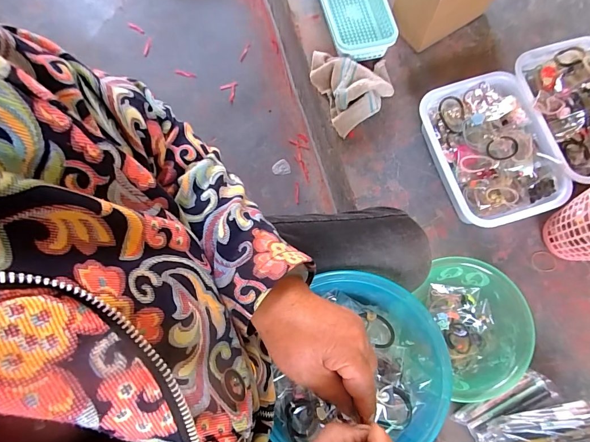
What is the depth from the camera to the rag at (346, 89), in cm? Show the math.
Edge pixels: (345, 57), (345, 138)
Real size across the line of sight ≈ 17.1 cm
Apparent size = 138 − 57 = 81 px
Focal length ≈ 340 px
Depth = focal length × real size ÷ apparent size = 340 × 17.1 ÷ 81 = 71.8 cm
